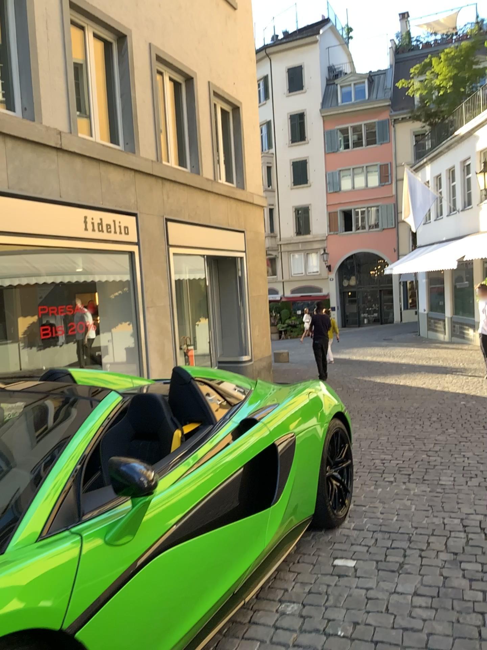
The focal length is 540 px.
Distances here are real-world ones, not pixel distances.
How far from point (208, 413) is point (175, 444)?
230 mm

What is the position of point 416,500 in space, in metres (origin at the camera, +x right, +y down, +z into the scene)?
(1.22, 1.28, 3.81)

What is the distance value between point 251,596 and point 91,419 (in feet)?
4.22

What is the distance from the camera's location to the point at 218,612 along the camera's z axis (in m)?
2.23

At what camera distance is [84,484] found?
1820 mm

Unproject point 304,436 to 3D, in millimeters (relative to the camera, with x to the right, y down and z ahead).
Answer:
(340, 651, 2961)

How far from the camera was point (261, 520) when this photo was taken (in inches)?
98.7

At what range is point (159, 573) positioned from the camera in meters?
1.81

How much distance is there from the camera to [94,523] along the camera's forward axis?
5.26 ft

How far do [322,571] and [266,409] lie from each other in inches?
34.9

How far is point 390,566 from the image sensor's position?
9.29 ft

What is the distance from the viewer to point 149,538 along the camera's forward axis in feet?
5.79

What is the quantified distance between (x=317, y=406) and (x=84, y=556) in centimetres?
194

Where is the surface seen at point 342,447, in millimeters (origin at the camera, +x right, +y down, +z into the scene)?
(694, 894, 3750)

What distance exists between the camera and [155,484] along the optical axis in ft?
6.47

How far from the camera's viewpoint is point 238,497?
2352mm
